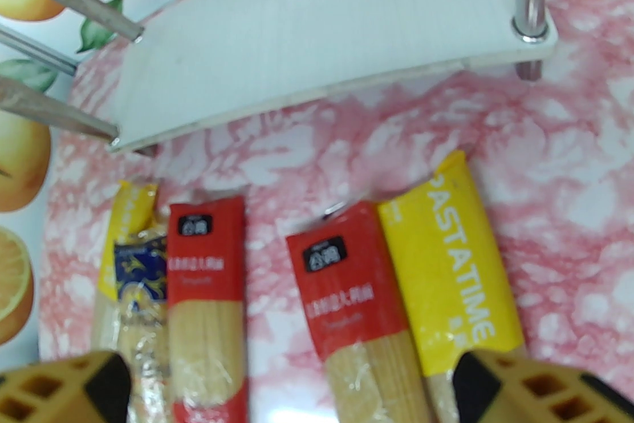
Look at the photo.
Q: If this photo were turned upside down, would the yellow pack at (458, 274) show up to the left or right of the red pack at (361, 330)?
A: left
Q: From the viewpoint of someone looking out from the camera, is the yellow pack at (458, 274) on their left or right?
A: right
